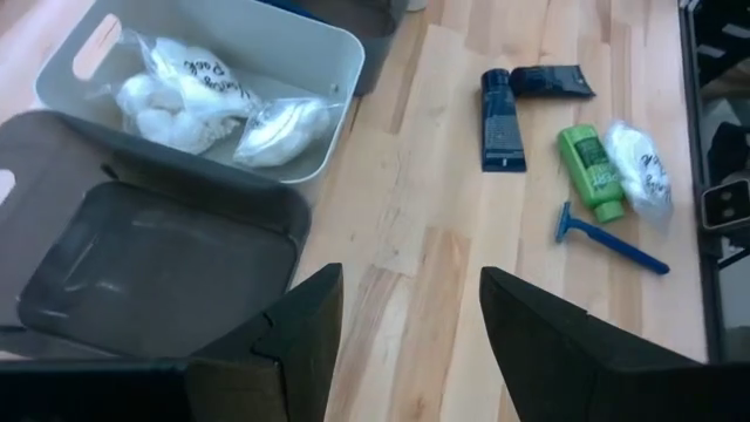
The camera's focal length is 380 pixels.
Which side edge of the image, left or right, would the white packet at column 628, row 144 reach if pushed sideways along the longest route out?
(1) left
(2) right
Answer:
(1) left
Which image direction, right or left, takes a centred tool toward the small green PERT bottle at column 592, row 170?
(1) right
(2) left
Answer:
(1) right
